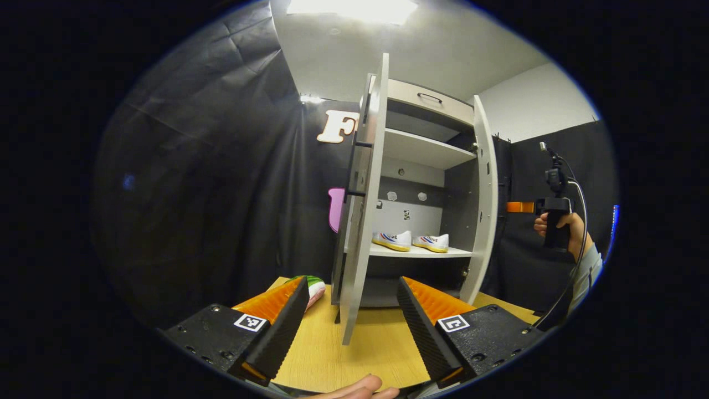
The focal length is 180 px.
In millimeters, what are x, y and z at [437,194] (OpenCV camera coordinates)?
(442, -43, 862)

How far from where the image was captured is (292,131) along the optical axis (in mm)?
1078

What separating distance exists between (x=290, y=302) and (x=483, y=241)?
647 mm

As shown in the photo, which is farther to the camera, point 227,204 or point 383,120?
point 227,204

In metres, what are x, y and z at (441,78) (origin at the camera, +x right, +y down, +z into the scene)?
(1.054, -1.680, 1.426)

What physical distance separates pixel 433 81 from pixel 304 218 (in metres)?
2.26

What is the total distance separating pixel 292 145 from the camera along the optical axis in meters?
1.09

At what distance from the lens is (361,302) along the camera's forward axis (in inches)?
17.90

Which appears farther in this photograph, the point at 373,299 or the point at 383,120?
the point at 373,299

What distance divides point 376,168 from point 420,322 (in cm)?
22.9

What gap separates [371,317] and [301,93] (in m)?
1.73

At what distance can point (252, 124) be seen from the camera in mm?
615

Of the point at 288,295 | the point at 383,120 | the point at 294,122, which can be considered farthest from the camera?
the point at 294,122

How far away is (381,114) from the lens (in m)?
0.27

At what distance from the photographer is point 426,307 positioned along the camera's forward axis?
0.295 ft

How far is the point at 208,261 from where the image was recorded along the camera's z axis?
431 mm

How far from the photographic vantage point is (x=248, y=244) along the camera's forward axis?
77.0 cm
